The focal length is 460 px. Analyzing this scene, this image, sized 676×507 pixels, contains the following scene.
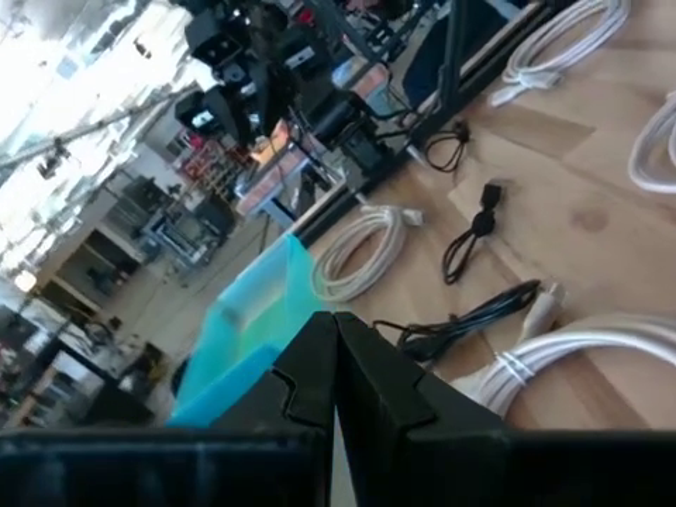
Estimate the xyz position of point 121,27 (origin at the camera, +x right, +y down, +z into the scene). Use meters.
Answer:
(-2.260, -2.365, 4.581)

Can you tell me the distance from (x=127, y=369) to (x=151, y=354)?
30.2 cm

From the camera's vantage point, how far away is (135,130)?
190.23 inches

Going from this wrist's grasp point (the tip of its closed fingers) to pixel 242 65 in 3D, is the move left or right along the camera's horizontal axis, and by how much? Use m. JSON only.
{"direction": "left", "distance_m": 0.107}

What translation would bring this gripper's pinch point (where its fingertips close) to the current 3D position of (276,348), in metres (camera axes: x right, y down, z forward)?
(-0.062, 0.074, 0.336)

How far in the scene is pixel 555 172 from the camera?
424 mm

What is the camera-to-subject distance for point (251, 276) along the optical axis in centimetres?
70.9

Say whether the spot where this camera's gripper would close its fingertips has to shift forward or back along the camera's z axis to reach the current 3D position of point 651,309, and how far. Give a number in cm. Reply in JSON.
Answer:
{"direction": "forward", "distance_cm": 15.9}

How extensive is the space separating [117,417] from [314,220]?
3.29 meters

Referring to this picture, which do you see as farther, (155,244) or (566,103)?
(155,244)

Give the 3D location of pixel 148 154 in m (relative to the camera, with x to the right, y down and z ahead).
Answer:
(-2.116, -1.108, 4.931)

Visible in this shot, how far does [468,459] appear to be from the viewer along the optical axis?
42mm

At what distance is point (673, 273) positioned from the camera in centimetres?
27.3

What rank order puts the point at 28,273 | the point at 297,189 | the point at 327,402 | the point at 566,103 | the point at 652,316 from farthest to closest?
1. the point at 28,273
2. the point at 297,189
3. the point at 566,103
4. the point at 652,316
5. the point at 327,402

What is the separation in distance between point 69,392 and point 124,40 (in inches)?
139.82

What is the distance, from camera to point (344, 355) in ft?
0.28

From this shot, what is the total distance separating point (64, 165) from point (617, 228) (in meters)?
5.36

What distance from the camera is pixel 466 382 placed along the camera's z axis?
306 millimetres

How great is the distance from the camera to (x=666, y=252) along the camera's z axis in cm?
28.6

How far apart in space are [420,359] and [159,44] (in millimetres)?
5294

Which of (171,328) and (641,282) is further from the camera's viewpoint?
(171,328)

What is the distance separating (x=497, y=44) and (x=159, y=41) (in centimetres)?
490.3

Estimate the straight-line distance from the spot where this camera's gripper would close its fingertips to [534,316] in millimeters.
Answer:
229

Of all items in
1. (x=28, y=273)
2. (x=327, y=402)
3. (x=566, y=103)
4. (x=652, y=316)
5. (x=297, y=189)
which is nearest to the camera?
(x=327, y=402)

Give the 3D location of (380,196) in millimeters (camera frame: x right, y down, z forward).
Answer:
(65, -88, 713)

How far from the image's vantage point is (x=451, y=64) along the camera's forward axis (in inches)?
27.15

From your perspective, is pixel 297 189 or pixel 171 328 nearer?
pixel 297 189
